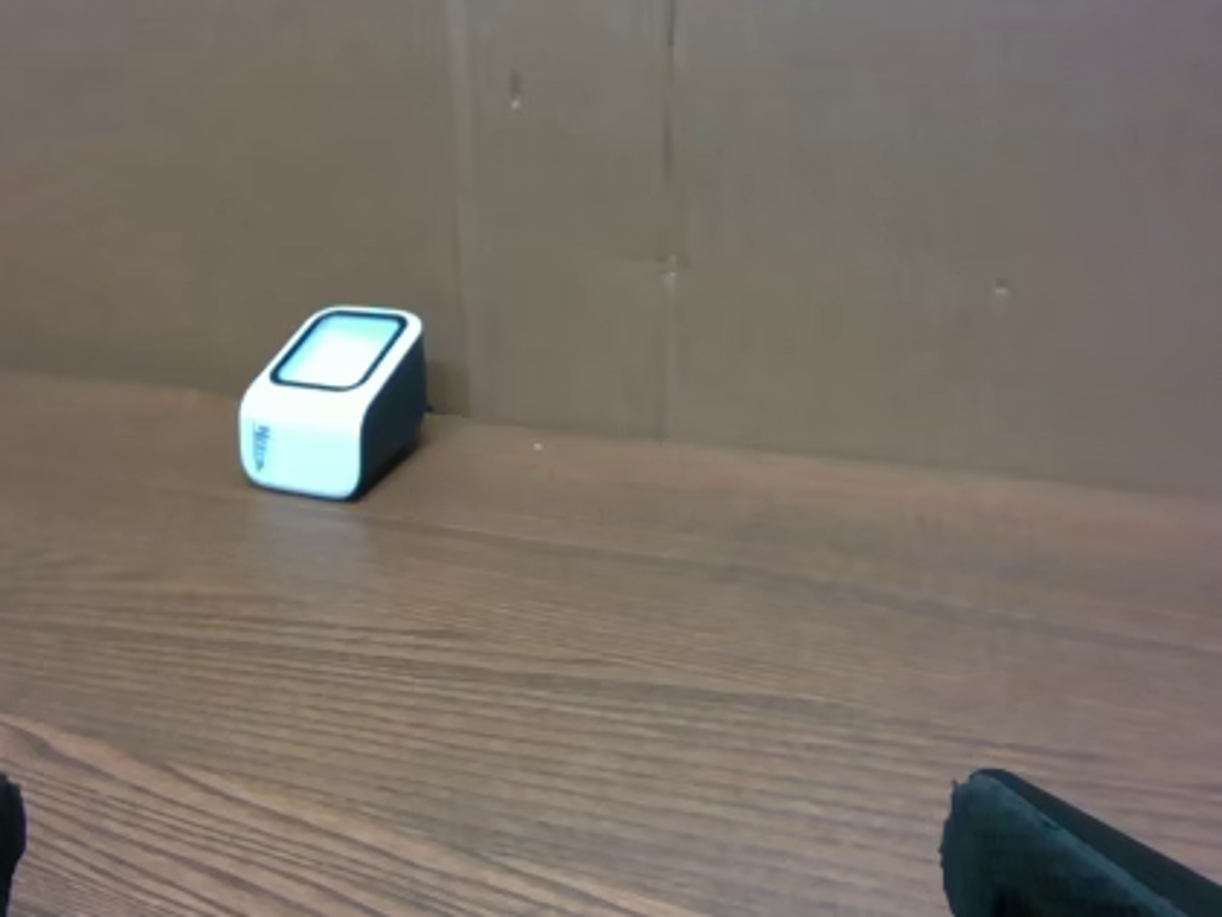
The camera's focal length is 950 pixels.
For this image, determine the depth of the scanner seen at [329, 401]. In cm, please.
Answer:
It's roughly 57.5 cm from the lens.
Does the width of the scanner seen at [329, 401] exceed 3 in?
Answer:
Yes
